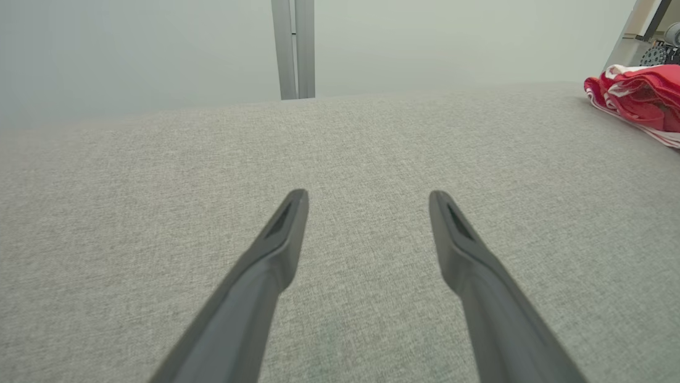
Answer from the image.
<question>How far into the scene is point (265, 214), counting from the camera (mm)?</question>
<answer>Roughly 200 mm from the viewpoint.</answer>
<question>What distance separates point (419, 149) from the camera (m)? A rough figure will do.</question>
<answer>It's 0.27 m away.</answer>
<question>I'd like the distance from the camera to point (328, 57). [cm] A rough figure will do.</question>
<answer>Point (328, 57) sits about 64 cm away.</answer>
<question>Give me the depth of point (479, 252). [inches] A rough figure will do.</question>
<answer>About 3 in from the camera.</answer>
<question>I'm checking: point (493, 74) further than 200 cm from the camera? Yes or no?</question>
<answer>no</answer>
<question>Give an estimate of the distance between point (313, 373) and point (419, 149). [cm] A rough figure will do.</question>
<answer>Just about 20 cm.</answer>
